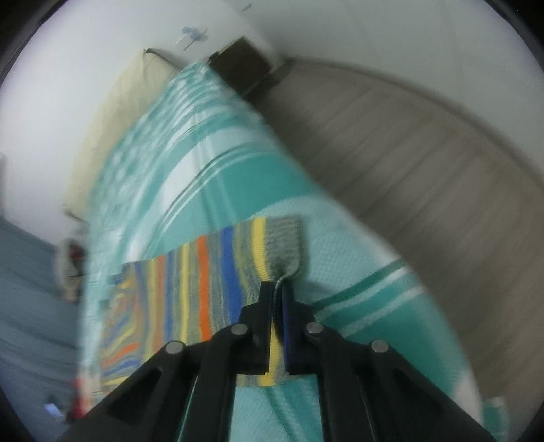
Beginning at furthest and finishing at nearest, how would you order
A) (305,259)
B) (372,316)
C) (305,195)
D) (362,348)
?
(305,195) → (305,259) → (372,316) → (362,348)

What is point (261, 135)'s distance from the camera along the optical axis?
234 mm

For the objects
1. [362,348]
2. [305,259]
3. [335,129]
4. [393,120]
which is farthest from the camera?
[335,129]

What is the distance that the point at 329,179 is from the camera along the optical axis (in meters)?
0.689

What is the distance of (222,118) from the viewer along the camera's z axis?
0.912ft

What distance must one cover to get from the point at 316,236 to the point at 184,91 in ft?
3.199

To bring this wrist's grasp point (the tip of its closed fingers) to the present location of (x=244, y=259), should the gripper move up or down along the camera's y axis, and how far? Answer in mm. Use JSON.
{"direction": "up", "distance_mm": 20}

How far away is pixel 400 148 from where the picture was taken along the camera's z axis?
0.559 metres

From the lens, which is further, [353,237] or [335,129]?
[335,129]

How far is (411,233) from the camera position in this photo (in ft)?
1.556

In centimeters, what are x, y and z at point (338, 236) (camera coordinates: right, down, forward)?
(3.8, 0.2, 12.0)

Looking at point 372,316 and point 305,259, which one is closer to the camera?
point 372,316

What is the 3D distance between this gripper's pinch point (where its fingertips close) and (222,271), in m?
0.040

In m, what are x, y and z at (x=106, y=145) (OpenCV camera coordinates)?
(-1.249, -0.657, 1.074)

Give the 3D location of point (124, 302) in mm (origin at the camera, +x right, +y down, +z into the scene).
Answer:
(-271, 123, 290)

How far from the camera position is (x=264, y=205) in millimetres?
143

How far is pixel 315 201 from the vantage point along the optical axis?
139 millimetres

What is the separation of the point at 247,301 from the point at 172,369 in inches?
2.75

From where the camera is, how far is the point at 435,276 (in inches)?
15.81

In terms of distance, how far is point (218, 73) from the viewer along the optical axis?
96.8 centimetres

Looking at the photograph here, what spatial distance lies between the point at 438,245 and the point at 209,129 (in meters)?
0.566

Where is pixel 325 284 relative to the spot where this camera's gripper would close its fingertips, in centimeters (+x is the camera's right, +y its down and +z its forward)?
(2.6, -1.0, -2.3)

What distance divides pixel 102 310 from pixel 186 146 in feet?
1.799

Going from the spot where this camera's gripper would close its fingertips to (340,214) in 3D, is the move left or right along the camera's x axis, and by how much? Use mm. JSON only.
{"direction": "right", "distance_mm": 42}

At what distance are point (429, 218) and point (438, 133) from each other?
32.4cm

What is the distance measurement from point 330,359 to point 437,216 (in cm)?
57.4

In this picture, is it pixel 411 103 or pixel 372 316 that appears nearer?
pixel 372 316
